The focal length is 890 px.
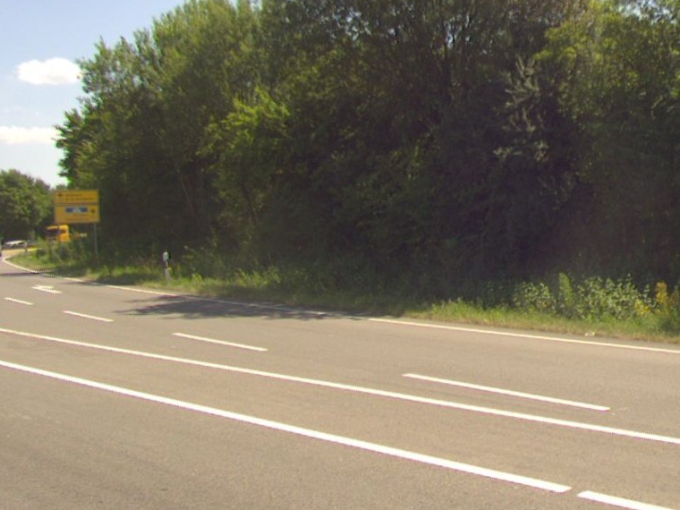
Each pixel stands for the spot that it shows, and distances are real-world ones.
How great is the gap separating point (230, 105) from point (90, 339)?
23.2 m

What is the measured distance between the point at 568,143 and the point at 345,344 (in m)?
10.3

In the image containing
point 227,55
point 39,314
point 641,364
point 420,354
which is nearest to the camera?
point 641,364

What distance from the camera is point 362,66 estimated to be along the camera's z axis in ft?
84.7

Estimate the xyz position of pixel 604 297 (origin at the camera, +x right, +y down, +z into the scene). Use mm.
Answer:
(5085, 800, 16690)

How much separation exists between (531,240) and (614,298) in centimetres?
480

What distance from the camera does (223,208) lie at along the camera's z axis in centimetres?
4156

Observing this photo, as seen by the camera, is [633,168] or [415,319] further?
[633,168]

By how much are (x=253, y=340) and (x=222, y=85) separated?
21.4 meters

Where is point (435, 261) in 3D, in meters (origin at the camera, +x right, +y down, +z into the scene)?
(2.66, 0.17, 24.72)

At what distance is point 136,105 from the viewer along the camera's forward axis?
43.5 meters

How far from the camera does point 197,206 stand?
45222mm

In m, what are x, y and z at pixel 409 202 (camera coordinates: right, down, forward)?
(1.99, -1.44, 25.22)

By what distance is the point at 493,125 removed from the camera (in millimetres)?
19866

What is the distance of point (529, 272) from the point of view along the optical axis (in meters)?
20.8

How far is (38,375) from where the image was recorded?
11.1 meters

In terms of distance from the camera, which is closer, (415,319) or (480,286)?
(415,319)

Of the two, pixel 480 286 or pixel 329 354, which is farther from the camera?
pixel 480 286

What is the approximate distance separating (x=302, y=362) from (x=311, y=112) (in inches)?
795

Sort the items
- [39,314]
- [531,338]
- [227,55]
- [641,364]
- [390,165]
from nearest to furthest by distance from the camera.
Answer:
[641,364], [531,338], [39,314], [390,165], [227,55]

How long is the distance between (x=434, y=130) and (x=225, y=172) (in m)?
15.1

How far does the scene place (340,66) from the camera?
1104 inches

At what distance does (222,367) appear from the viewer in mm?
11109
